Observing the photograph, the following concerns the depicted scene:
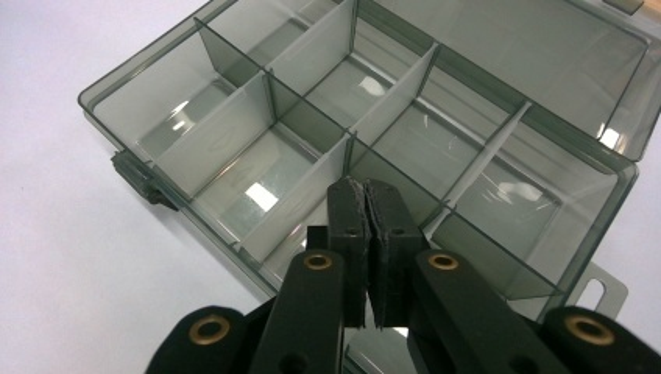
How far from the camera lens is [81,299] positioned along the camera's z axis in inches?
5.88

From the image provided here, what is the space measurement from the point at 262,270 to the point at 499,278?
0.101m

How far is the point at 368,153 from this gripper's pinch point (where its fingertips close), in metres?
0.032

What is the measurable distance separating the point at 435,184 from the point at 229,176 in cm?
10.4

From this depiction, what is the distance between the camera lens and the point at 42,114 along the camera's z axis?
7.26 inches

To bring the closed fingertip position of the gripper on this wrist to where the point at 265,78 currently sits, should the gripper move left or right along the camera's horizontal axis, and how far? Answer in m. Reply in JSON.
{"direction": "left", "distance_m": 0.037}

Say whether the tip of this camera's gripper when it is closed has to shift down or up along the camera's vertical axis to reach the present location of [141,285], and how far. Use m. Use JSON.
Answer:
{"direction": "down", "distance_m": 0.038}

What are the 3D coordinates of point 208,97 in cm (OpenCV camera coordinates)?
(-6.8, -5.0, 18.9)

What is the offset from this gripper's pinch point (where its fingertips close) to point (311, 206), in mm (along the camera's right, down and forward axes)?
(-18, 3, 49)

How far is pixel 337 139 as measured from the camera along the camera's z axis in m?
0.148

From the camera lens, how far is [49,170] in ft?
0.565

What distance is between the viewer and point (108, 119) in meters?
0.151

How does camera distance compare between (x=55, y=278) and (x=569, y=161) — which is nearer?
(x=55, y=278)

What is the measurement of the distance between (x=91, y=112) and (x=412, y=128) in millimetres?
150

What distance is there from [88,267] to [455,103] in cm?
20.4

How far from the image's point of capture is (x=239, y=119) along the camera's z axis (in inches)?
6.11

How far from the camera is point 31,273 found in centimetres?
15.3

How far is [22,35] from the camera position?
0.205m

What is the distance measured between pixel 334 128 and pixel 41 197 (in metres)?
0.150

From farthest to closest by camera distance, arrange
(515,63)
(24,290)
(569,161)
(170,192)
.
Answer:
(515,63) → (569,161) → (24,290) → (170,192)

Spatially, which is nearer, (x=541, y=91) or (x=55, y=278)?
(x=55, y=278)

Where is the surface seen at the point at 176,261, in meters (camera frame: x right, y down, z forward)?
(-0.071, 0.034, 0.157)

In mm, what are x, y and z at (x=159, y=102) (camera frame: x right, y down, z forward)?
(-87, -43, 173)

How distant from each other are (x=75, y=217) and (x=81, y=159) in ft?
0.104

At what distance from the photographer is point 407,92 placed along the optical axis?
0.167m

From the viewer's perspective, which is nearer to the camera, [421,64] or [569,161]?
[421,64]

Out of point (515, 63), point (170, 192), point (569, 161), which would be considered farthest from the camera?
point (515, 63)
